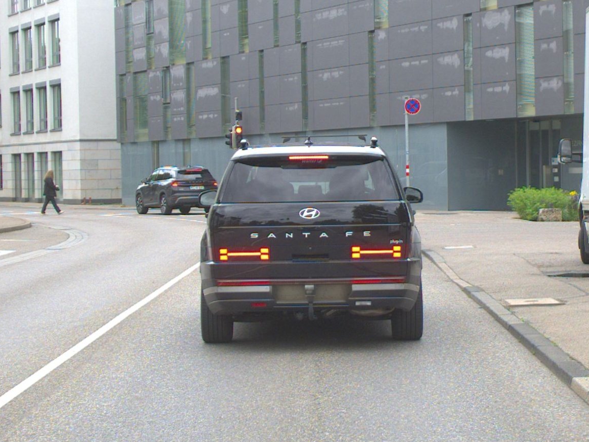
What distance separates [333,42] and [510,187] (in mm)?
10630

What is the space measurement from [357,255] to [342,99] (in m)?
48.6

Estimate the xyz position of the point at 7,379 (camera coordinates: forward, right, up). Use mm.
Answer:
(12938, -2112, -1161)

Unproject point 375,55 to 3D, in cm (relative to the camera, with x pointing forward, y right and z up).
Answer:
(5972, 278, 562)

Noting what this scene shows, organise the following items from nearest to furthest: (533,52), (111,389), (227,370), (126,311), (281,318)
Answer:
(111,389), (227,370), (281,318), (126,311), (533,52)

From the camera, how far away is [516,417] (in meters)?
10.5

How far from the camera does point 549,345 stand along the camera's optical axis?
45.5 feet

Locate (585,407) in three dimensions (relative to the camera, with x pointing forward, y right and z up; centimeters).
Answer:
(1101, 184, -117)

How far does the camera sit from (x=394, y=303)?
1372 cm

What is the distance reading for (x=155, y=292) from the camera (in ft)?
71.0

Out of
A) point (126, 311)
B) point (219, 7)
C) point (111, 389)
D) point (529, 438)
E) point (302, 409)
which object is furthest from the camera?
point (219, 7)

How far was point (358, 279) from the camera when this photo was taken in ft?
44.6

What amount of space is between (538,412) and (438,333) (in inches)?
148

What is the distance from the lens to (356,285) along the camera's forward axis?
13675 millimetres

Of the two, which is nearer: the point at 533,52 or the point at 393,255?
the point at 393,255

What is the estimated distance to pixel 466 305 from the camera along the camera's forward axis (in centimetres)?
1863

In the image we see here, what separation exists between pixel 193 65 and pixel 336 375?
6392 centimetres

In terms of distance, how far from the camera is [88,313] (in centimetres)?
1863

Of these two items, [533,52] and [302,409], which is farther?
[533,52]

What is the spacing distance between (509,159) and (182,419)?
4523 cm

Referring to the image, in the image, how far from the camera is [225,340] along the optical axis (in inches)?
569

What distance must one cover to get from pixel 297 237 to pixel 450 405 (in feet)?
9.56

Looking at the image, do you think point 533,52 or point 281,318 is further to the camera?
point 533,52
